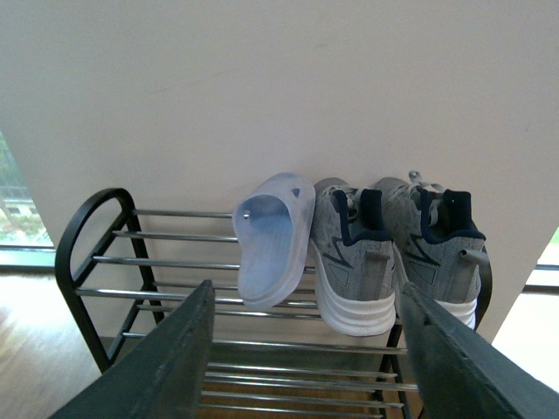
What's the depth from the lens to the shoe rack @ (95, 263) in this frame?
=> About 47.2 cm
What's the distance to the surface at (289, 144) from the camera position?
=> About 52.3 cm
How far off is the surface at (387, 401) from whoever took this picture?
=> About 75.5 cm
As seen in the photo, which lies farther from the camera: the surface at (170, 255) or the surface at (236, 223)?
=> The surface at (170, 255)
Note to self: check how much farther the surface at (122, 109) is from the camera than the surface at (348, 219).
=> About 13.1 cm
